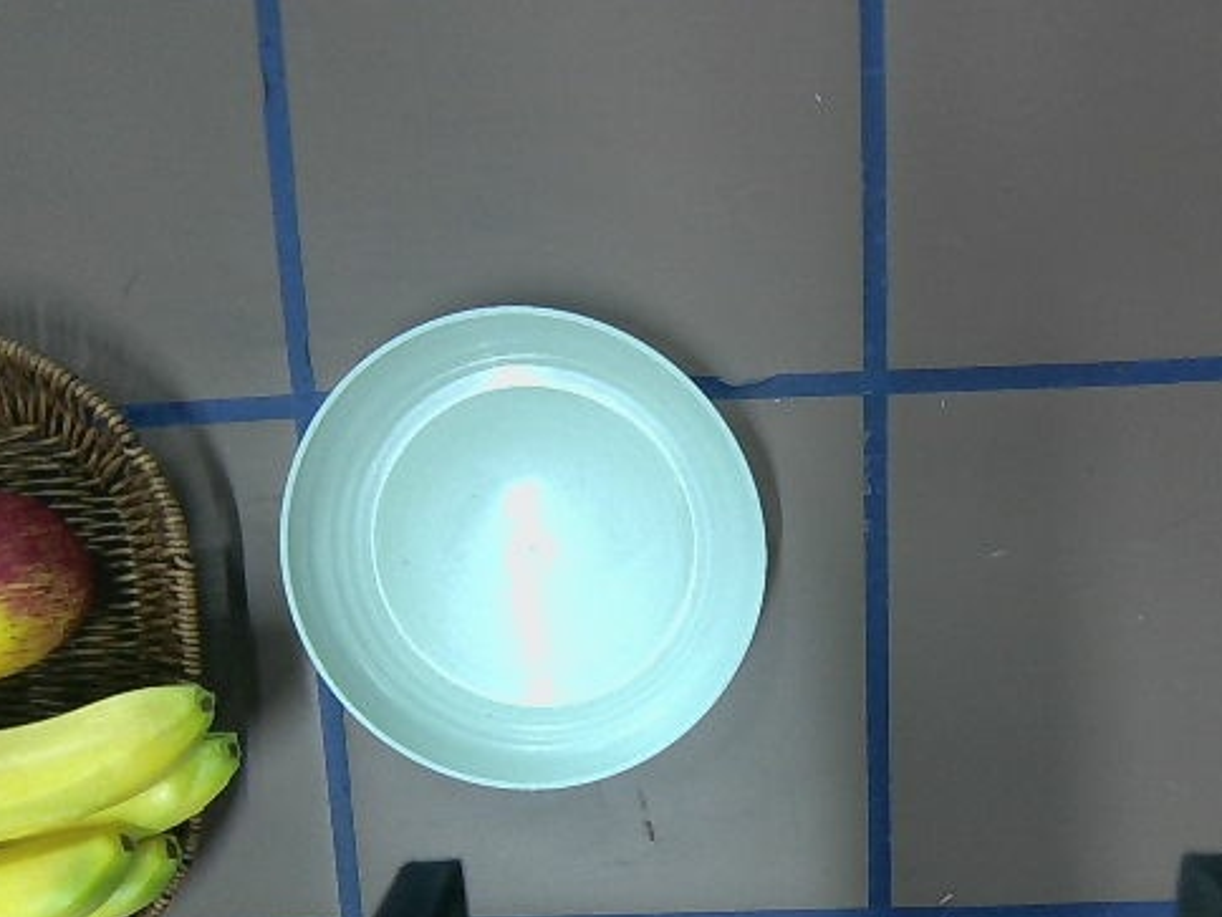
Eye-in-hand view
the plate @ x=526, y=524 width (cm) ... 19.7
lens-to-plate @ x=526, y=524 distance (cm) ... 49.5
